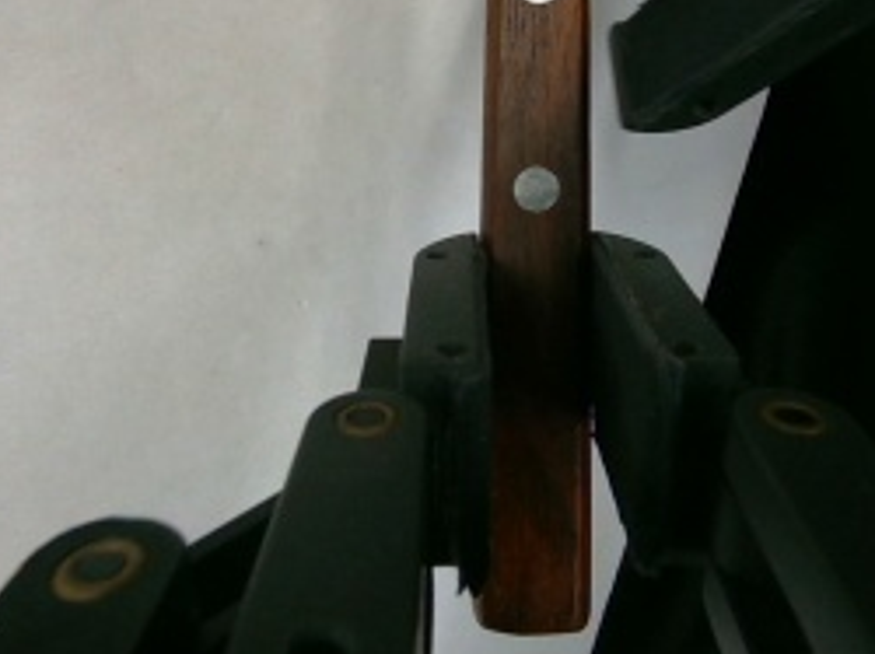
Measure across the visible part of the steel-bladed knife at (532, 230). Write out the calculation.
True size ≈ 1.2 cm
Endpoints: (481, 230), (586, 230)
Apparent size = 586 − 481 = 105 px
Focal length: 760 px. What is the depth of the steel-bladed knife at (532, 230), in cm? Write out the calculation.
Depth = focal length × true size ÷ apparent size = 760 × 1.2 ÷ 105 = 8.7 cm
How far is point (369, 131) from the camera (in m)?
0.15
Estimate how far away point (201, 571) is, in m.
0.06
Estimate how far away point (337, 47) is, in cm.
14.5
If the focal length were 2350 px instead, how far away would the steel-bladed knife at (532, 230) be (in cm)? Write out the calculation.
Depth = focal length × true size ÷ apparent size = 2350 × 1.2 ÷ 105 = 26.9 cm
